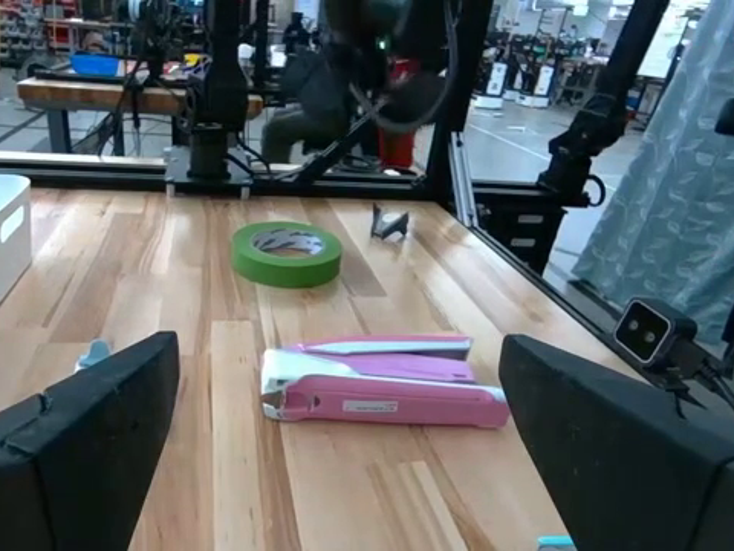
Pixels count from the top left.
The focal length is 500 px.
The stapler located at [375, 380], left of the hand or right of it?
right
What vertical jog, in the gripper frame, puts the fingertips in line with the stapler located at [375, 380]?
down 12.1 cm
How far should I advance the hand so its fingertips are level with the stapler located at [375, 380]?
about 19.3 cm
